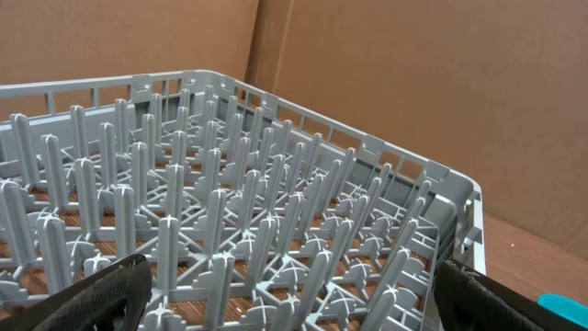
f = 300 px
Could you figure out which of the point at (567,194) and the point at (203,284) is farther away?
the point at (567,194)
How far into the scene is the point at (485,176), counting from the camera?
21.4 inches
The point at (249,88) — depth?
20.6 inches
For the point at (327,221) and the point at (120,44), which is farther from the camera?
the point at (120,44)
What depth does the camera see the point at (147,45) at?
21.7 inches
